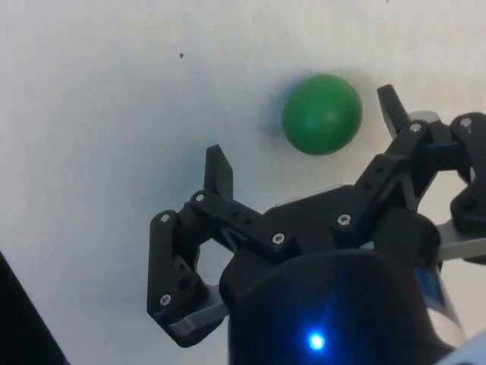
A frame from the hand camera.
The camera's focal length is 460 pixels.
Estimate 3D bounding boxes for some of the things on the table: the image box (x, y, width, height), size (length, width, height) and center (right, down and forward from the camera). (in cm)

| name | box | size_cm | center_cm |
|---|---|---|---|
| green ball | [282, 75, 80, 80] | [4.0, 3.5, 4.2] | [4.2, -4.2, 25.6] |

